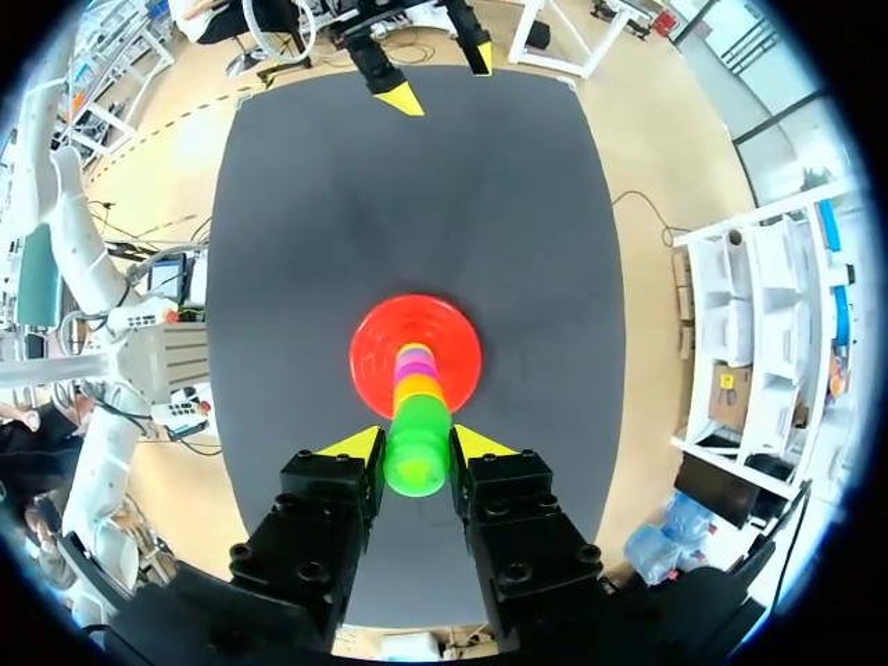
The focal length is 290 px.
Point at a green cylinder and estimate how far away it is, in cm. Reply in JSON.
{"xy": [418, 443], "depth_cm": 10.3}
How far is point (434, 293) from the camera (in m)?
0.39
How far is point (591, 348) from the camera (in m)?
0.40
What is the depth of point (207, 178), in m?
1.22
